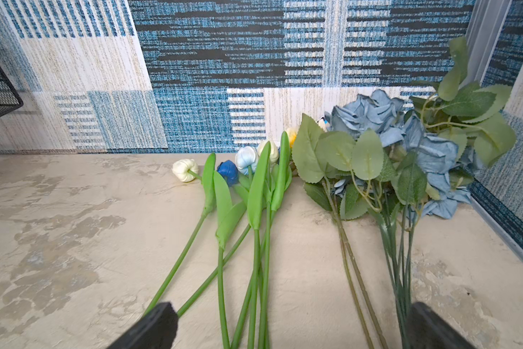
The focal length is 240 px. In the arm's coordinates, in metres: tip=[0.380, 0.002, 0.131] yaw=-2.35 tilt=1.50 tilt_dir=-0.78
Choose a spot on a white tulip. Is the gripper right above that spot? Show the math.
White tulip: at (246, 156)
Where the gripper would land: below the image
Offset right in the image ≈ -0.063 m
Offset up in the image ≈ 0.266 m
Image right, in the arm's axes = (cos(yaw), sin(yaw)) = (cos(-2.35), sin(-2.35)) = (-0.703, -0.711)
Image up, in the arm's axes = (-sin(yaw), cos(yaw)) = (0.711, -0.703)
Move = offset right * image right + offset up * image up = -0.063 * (-0.703, -0.711) + 0.266 * (0.711, -0.703) = (0.233, -0.142) m
Target = tip + move = (0.380, 0.002) + (0.233, -0.142) = (0.613, -0.140) m
Length of the move = sqrt(0.233^2 + (-0.142)^2) = 0.273 m
Lined up (within 0.02 m)? 0.273 >= 0.02, so no
